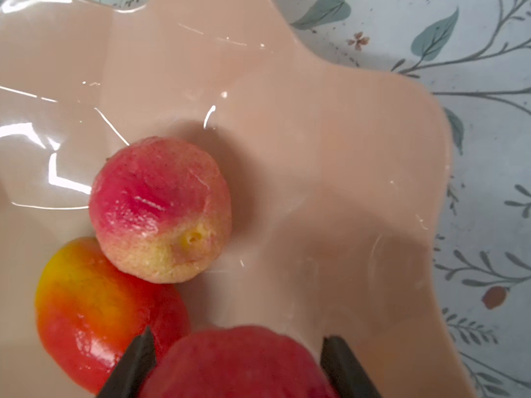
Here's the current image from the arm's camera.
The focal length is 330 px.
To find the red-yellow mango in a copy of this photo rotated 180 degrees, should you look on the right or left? Right.
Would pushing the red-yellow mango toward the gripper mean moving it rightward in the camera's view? Yes.
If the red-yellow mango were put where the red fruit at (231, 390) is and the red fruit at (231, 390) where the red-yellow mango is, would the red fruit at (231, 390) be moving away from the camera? Yes.
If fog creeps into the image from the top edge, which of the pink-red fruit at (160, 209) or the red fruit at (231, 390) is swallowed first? The pink-red fruit.
